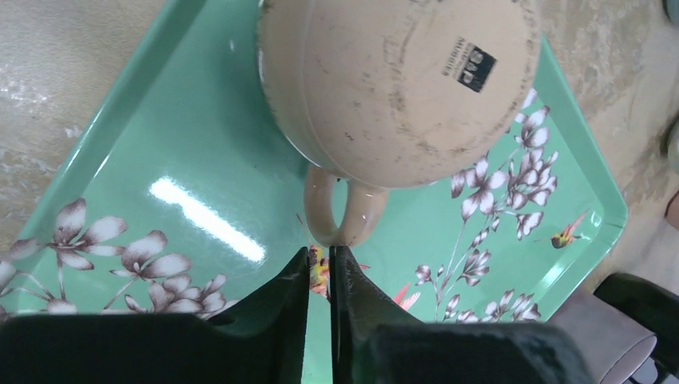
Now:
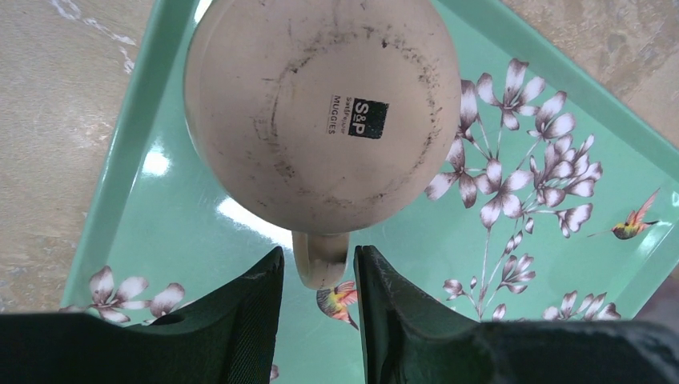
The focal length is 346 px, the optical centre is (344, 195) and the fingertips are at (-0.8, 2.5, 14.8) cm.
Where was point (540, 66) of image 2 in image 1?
[538, 79]
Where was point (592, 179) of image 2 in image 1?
[549, 191]
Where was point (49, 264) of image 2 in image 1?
[3, 185]
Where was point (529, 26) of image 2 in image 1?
[544, 39]
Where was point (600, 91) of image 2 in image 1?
[576, 112]
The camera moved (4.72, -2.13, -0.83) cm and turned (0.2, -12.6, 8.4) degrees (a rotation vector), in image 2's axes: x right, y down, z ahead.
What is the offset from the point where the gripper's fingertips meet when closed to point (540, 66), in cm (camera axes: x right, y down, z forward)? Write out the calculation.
Same point in image 1: (538, 79)
Lens distortion: small
With the camera's turn undone = (538, 79) rotated by (-0.2, 12.6, -8.4) degrees = (630, 24)
Parallax in x = 630 - 540 = 90 px
Pixels from centre = 630 - 344 = 286 px
Depth = (focal length * move right - pixels from centre * move ahead) / parallax = (346 * 4.72 - 286 * (-0.83)) / 90 = (1633.12 - (-237.38)) / 90 = 1870.5 / 90 = 20.8 cm
Right of the camera = (x - centre x) * depth / focal length = (540 - 344) * 20.8 / 346 = 11.8 cm
Down from the camera = (y - centre y) * depth / focal length = (66 - 195) * 20.8 / 346 = -7.8 cm
From the fingertips = (right, down, depth) - fingertips = (11.8, -7.8, 20.8) - (-0.8, 2.5, 14.8) = (12.6, -10.3, 6.0) cm
Would closing now pinch that exact spot? no
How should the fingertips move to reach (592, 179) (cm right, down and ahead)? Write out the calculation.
Same point in image 1: (549, 191)
Lens distortion: small
With the camera's turn undone = (549, 191) rotated by (-0.2, 12.6, -8.4) degrees = (666, 150)
Parallax in x = 666 - 592 = 74 px
Pixels from centre = 666 - 344 = 322 px
Depth = (focal length * move right - pixels from centre * move ahead) / parallax = (346 * 4.72 - 322 * (-0.83)) / 74 = (1633.12 - (-267.26)) / 74 = 1900.38 / 74 = 25.7 cm
Right of the camera: about 18.7 cm
Down from the camera: about -1.2 cm
From the fingertips = (right, down, depth) - fingertips = (18.7, -1.2, 25.7) - (-0.8, 2.5, 14.8) = (19.5, -3.7, 10.9) cm
Would closing now pinch that exact spot? no
